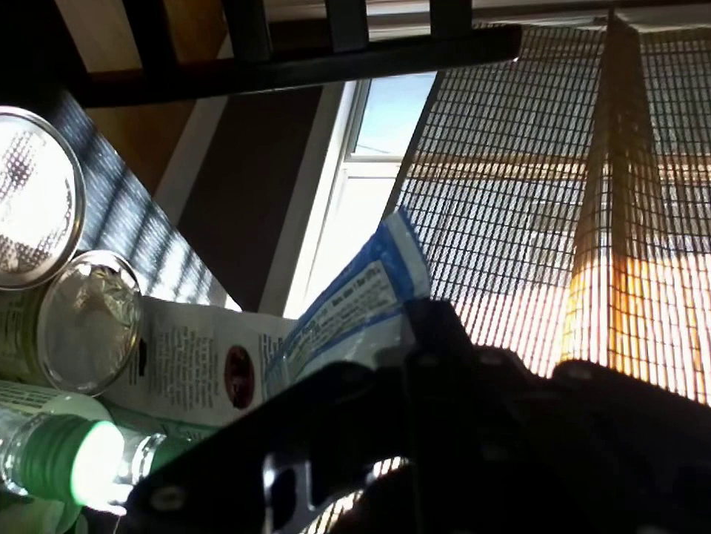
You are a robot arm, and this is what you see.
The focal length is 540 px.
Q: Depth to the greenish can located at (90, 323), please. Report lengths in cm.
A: 30.8 cm.
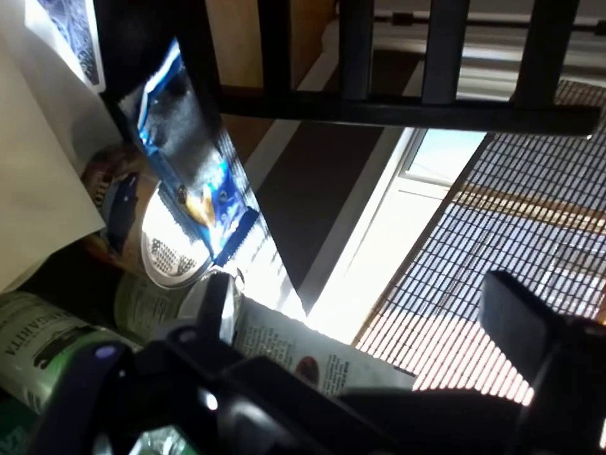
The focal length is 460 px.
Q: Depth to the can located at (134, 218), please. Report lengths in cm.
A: 25.5 cm.
